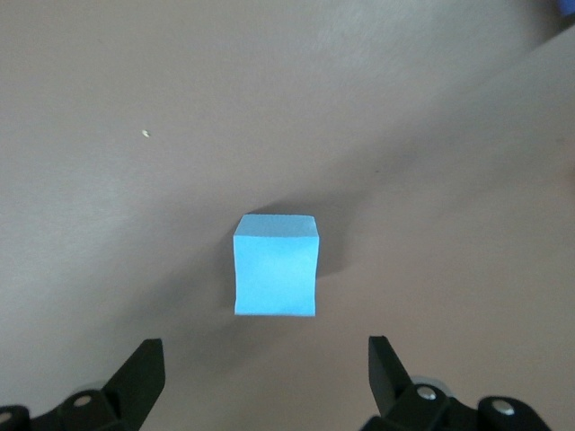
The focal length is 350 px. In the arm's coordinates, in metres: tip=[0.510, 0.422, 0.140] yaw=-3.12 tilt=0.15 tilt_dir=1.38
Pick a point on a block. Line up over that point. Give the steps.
Block: pixel (276, 266)
Where the gripper would land: (274, 289)
Error right in the picture ≈ 0.001 m
Error up in the picture ≈ 0.016 m
Picture right, in the arm's axes = (cos(yaw), sin(yaw)) = (cos(-3.12), sin(-3.12)) = (-1.000, -0.022)
Picture up, in the arm's axes = (-sin(yaw), cos(yaw)) = (0.022, -1.000)
Move = error right * picture right + error up * picture up = 0.001 * (-1.000, -0.022) + 0.016 * (0.022, -1.000) = (-0.001, -0.016) m
Target = tip + move = (0.510, 0.422) + (-0.001, -0.016) = (0.509, 0.406) m
Distance to move = sqrt((-0.001)^2 + (-0.016)^2) = 0.016 m
Lined up to begin with (within 0.02 m)? 0.016 < 0.02, so yes
